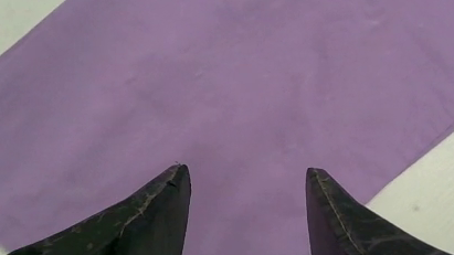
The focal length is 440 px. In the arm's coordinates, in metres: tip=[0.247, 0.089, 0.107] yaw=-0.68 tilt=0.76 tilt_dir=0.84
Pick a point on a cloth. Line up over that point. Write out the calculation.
Cloth: pixel (336, 28)
Going straight down, the gripper lands at: (245, 139)
Gap right in the picture ≈ 0.049 m
Gap up in the picture ≈ 0.062 m
Picture right, in the arm's axes = (cos(yaw), sin(yaw)) = (cos(-0.68), sin(-0.68)) = (0.778, -0.629)
Picture up, in the arm's axes = (-sin(yaw), cos(yaw)) = (0.629, 0.778)
Move = gap right * picture right + gap up * picture up = 0.049 * (0.778, -0.629) + 0.062 * (0.629, 0.778) = (0.077, 0.017) m
New position = tip + move = (0.247, 0.089) + (0.077, 0.017) = (0.324, 0.106) m
Length of the move = sqrt(0.077^2 + 0.017^2) = 0.079 m
Lined up to begin with (within 0.02 m)? 0.079 >= 0.02, so no
